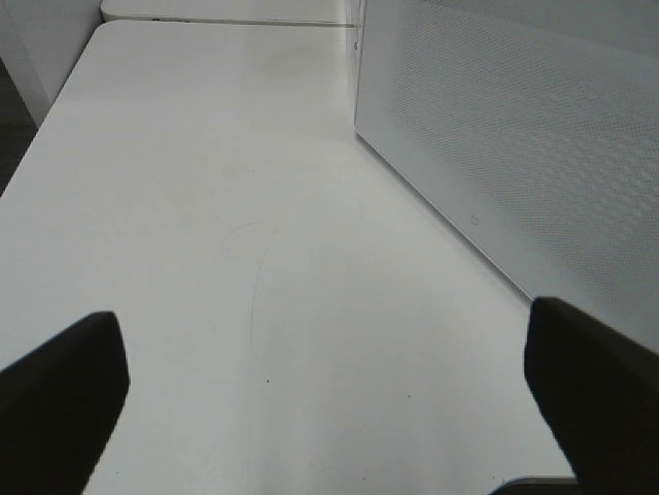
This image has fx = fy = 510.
### Camera-to-spot at pixel x=83, y=178 range (m)?
0.512 m.

### Quick check: how far is the spot at pixel x=259, y=448 from the spot at pixel x=514, y=293 (m)?
0.237 m.

### Are the camera and the spot at pixel x=345, y=93 more than 1 m apart? Yes or no?
No.

### Please report the distance between the lens and the spot at pixel x=259, y=448. Measure in m.
0.342 m.

### Can you tell if the spot at pixel x=514, y=293 is more than 0.2 m away from the camera? Yes or no?
Yes.

### As seen in the photo, which lies farther from the camera: the spot at pixel x=327, y=456 or the spot at pixel x=308, y=159?
The spot at pixel x=308, y=159.

